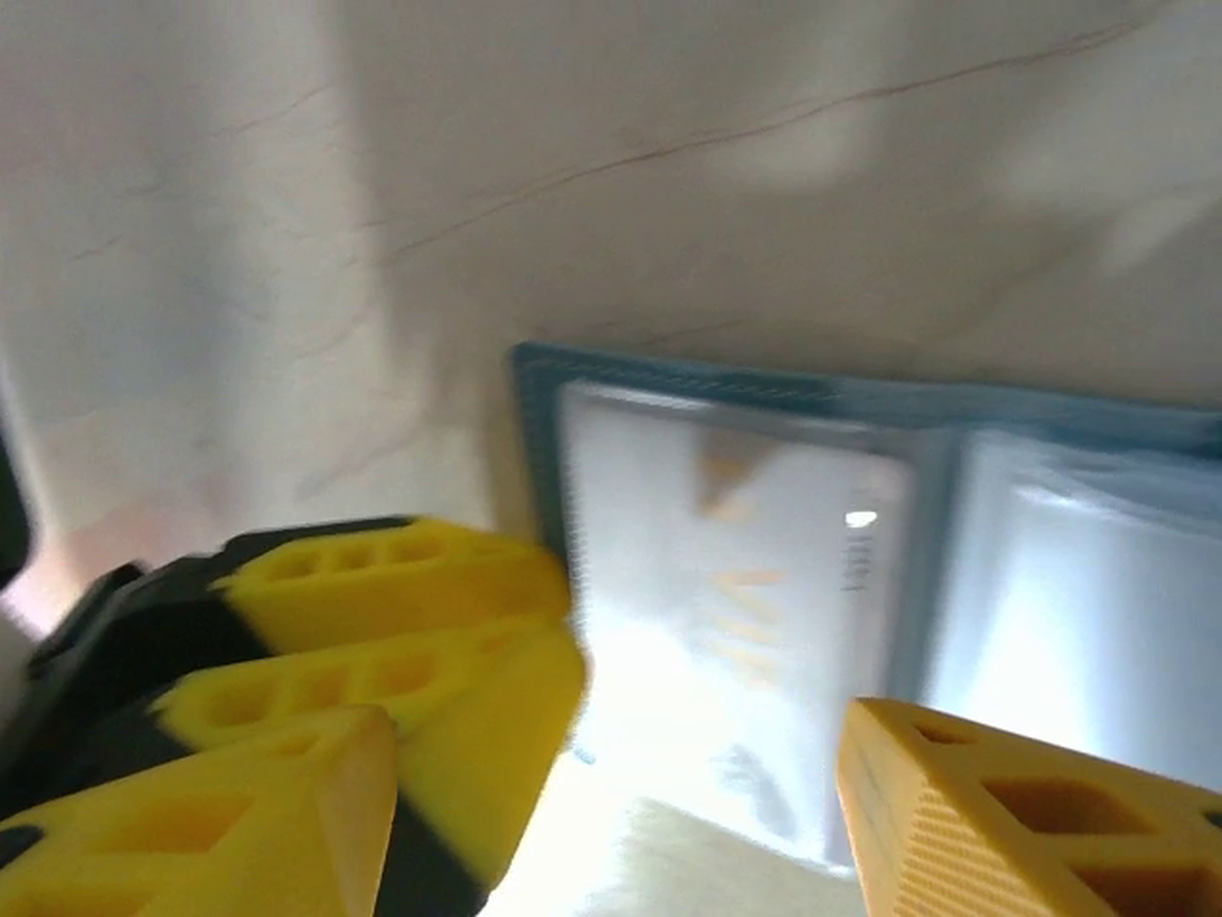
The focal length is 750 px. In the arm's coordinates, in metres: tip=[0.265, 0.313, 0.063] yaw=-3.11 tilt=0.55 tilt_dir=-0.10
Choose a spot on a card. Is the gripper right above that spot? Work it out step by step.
Card: pixel (757, 574)
Spot straight below the gripper: (735, 594)
Offset right in the picture ≈ 0.003 m
Offset up in the picture ≈ 0.005 m
Picture right, in the arm's axes = (cos(yaw), sin(yaw)) = (cos(-3.11), sin(-3.11)) = (-1.000, -0.032)
Picture up, in the arm's axes = (-sin(yaw), cos(yaw)) = (0.032, -1.000)
Move = offset right · picture right + offset up · picture up = 0.003 · (-1.000, -0.032) + 0.005 · (0.032, -1.000) = (-0.003, -0.005) m
Goal = tip + move = (0.265, 0.313) + (-0.003, -0.005) = (0.262, 0.308) m
Distance to move = √((-0.003)² + (-0.005)²) = 0.006 m
Lined up (within 0.02 m)? 0.006 < 0.02, so yes
